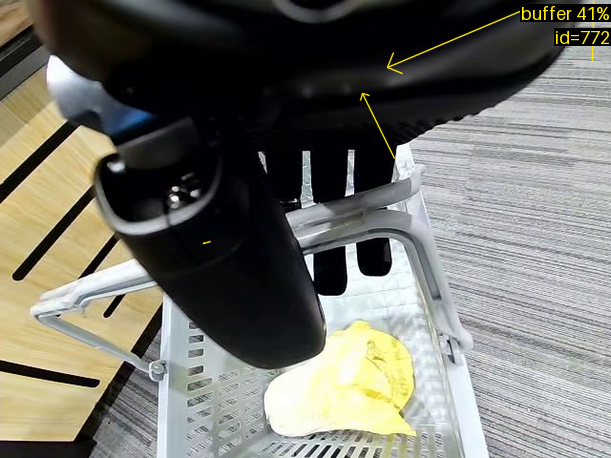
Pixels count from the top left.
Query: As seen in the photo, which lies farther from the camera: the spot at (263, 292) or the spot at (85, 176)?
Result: The spot at (85, 176).
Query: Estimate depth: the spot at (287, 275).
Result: 6.8 centimeters.
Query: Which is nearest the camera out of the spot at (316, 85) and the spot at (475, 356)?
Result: The spot at (316, 85).
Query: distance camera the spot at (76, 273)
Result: 50.2 centimeters.
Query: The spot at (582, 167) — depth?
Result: 70.9 centimeters.
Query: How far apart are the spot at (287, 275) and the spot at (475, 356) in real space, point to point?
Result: 61.7 centimeters.
